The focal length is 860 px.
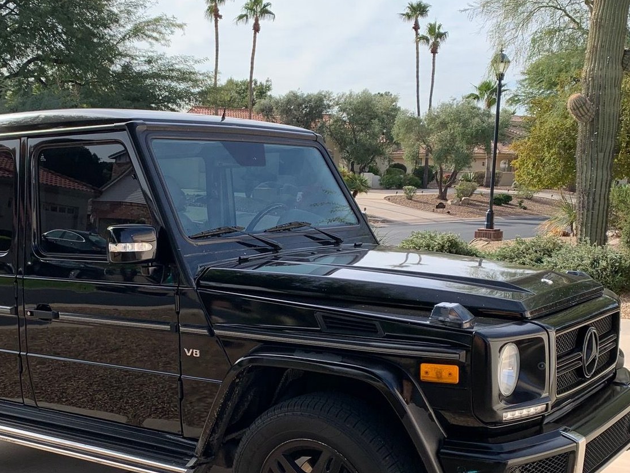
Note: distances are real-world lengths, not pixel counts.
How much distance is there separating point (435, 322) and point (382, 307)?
0.25 meters

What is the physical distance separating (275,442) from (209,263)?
90 cm

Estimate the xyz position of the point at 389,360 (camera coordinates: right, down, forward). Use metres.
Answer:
(0.28, 0.47, 3.30)

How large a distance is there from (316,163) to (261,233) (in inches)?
34.2

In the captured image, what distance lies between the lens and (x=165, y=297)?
3.83 m

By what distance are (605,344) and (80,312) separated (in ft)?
8.22

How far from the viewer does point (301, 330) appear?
11.5 ft

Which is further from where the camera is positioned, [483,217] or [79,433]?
[483,217]

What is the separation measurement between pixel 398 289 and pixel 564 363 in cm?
80

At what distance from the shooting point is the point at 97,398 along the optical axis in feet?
13.5

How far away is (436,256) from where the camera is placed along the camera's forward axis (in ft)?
15.0

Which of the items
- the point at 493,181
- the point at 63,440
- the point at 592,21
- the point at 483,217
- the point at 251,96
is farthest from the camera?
the point at 251,96

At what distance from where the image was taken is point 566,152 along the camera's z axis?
27.9 m

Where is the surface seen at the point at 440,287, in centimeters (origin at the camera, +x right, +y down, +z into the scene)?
(50, 21, 352)

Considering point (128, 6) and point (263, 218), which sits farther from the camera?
point (128, 6)

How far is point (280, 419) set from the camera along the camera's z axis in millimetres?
3444

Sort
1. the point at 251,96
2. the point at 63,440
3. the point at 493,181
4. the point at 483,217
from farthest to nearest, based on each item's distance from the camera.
the point at 251,96 > the point at 483,217 > the point at 493,181 > the point at 63,440

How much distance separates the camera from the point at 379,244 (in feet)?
16.2

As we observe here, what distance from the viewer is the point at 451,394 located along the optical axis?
3193mm

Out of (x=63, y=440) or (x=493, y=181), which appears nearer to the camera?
(x=63, y=440)

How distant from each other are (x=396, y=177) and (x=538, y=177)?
3364cm

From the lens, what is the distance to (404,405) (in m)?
3.20

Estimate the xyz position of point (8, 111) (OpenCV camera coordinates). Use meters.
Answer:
(-9.51, -3.89, 26.25)
